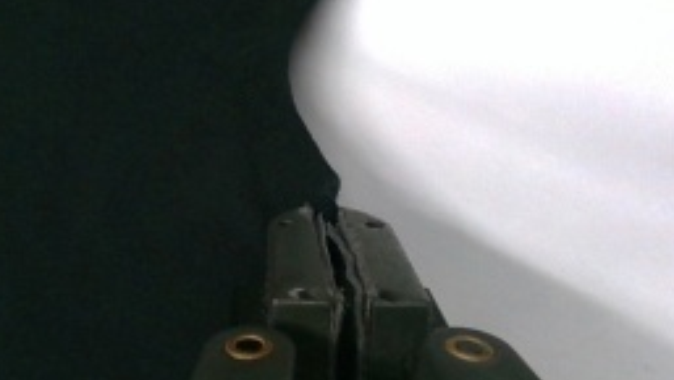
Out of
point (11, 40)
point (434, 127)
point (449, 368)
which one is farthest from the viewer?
point (11, 40)

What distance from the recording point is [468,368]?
6.9 cm

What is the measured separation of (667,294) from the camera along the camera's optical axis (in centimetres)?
14.0

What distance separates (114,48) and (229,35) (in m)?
0.046

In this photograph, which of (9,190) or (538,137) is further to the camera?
(9,190)

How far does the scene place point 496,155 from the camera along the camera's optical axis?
164mm

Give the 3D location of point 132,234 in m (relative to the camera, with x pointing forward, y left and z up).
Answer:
(0.170, 0.063, -0.014)

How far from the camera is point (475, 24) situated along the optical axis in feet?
0.608

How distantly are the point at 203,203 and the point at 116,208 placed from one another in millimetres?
30

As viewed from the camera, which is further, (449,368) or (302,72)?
(302,72)

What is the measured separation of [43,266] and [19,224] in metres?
0.020

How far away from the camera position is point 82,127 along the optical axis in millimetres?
192

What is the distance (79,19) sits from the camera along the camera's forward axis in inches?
8.53

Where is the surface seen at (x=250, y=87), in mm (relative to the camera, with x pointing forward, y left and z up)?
(186, 29, 33)

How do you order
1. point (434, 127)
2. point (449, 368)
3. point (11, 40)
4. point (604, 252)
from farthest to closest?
point (11, 40), point (434, 127), point (604, 252), point (449, 368)

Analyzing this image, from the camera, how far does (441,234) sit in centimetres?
15.5

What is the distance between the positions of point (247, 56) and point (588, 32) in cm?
10.4

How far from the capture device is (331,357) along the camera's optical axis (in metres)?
0.079

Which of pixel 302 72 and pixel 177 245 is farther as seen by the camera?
pixel 302 72

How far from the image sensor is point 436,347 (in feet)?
0.241

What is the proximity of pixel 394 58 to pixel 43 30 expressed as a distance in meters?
0.141

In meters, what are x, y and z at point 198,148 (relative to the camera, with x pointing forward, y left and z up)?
(0.179, 0.045, 0.013)

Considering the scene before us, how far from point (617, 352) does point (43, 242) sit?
0.164 meters
